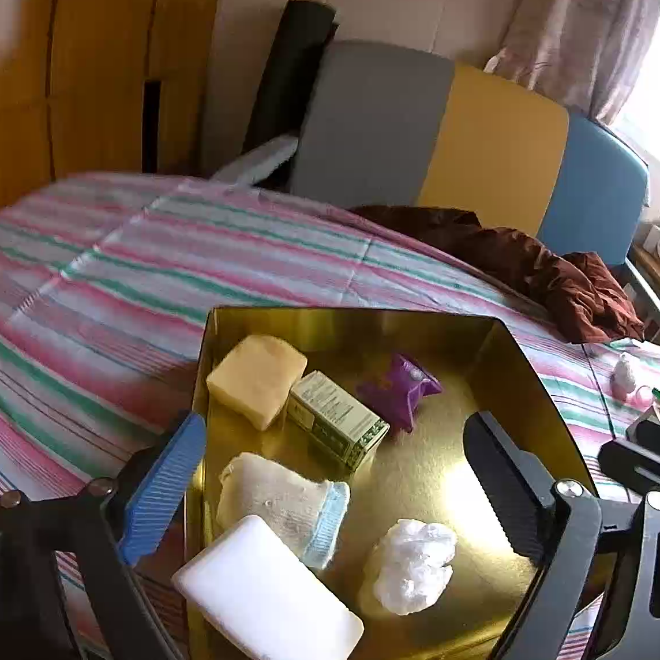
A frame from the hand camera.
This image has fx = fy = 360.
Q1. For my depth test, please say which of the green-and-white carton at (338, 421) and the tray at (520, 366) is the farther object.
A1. tray

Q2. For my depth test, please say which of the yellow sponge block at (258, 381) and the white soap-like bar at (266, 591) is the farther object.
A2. yellow sponge block

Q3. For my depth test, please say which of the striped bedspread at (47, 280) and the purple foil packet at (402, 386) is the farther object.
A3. striped bedspread

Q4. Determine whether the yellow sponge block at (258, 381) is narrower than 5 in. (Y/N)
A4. Y

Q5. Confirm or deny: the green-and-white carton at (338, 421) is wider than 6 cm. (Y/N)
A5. N

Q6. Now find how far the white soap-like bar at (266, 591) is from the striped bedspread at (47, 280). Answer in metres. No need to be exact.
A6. 0.40

